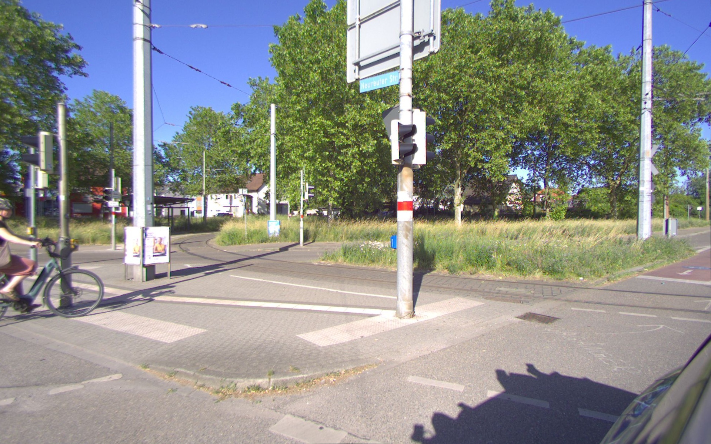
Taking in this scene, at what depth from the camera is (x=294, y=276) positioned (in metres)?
9.19

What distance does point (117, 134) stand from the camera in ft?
152

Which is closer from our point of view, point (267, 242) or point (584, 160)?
point (267, 242)

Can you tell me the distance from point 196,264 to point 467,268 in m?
8.04

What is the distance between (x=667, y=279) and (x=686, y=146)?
3386 cm

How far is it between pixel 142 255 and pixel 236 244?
10252mm

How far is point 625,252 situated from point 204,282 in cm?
1075

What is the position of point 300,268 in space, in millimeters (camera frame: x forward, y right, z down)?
(10681, -1461, 1411)

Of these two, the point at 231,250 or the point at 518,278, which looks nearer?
the point at 518,278

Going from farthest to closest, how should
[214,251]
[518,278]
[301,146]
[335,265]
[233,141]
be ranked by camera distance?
[233,141] > [301,146] > [214,251] > [335,265] > [518,278]

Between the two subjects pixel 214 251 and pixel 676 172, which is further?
pixel 676 172

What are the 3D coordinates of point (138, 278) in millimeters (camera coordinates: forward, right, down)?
(8692, -5015, 1394)

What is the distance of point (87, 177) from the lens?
44.2 meters

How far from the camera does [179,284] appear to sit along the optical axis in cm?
810

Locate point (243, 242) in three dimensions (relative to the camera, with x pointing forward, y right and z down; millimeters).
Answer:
(19238, -5638, 1265)

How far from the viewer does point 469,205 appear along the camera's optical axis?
68.5 metres

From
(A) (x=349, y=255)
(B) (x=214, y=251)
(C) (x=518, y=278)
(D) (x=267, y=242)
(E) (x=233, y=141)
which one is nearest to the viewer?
(C) (x=518, y=278)

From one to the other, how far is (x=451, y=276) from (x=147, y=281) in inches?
283

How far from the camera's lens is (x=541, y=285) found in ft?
26.4

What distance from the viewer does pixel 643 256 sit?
11.3 m

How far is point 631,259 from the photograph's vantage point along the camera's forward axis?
10.6 metres

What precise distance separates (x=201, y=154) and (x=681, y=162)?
5259 cm

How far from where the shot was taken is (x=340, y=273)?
32.1 feet
